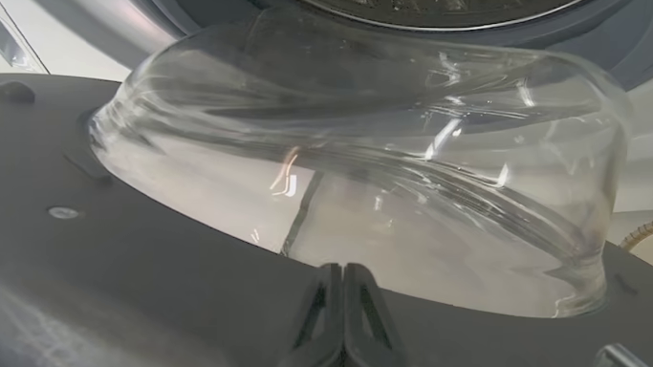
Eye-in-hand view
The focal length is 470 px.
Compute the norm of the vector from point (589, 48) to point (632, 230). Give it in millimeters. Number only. 366
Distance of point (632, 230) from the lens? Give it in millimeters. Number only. 611
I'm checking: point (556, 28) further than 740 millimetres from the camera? Nope
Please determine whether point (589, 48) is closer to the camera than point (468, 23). Yep
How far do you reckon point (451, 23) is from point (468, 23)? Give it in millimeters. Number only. 15
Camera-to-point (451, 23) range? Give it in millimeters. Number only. 415
